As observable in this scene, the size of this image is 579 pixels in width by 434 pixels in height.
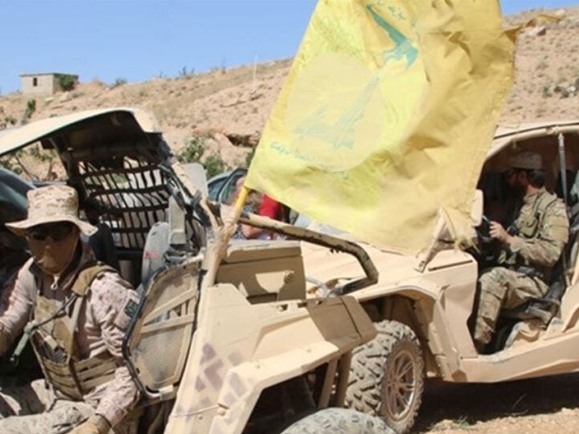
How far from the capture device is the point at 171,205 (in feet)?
14.0

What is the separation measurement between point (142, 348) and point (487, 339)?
397 cm

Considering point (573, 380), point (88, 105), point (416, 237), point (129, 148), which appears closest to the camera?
point (416, 237)

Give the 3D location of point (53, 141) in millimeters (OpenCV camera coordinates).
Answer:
(-1125, -363, 4869)

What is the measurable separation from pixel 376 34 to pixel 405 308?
322cm

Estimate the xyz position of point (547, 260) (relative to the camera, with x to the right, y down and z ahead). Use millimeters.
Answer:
(1881, 315, 7388)

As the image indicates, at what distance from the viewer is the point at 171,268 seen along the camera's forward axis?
3994 millimetres

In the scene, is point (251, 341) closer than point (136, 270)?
Yes

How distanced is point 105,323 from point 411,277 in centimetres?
316

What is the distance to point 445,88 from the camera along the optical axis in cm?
397

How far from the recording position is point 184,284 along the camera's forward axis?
13.3ft

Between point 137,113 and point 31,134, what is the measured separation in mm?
460

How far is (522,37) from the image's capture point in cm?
4660

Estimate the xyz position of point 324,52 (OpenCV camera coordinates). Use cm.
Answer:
(14, -68, 418)

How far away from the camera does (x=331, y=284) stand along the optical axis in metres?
6.48

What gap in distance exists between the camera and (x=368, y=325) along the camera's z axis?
4949mm

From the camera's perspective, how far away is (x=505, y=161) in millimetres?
8230

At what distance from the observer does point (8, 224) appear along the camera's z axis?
13.4 ft

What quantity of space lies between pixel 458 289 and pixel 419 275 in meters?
0.39

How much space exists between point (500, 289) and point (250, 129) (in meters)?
31.8

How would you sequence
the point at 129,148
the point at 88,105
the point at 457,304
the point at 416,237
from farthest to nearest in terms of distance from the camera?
the point at 88,105
the point at 457,304
the point at 129,148
the point at 416,237

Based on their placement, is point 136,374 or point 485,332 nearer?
point 136,374

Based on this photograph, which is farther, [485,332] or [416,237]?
[485,332]
